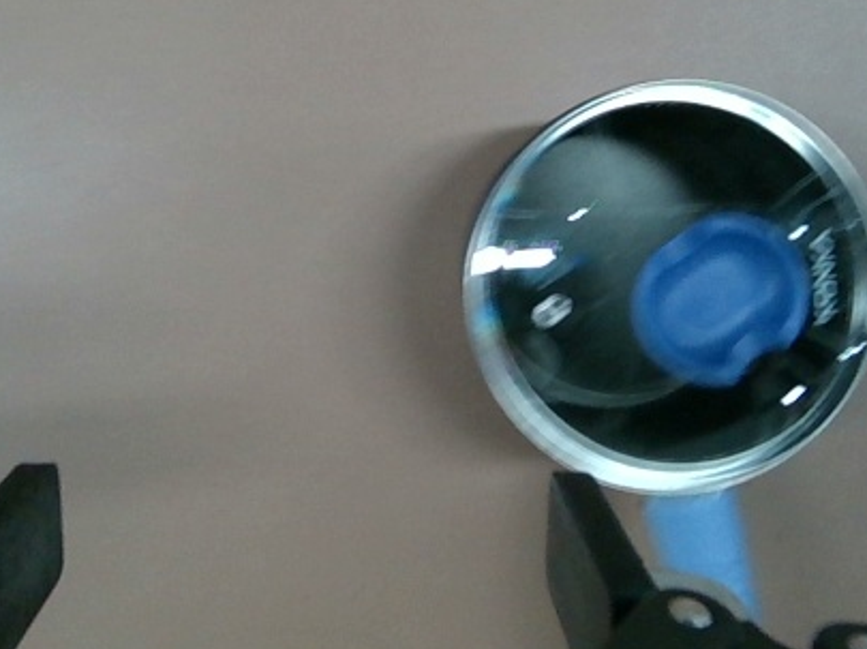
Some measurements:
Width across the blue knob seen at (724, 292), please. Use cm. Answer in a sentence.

It's about 7.3 centimeters across.

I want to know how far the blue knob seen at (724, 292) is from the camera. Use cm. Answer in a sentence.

Its depth is about 34.4 centimeters.

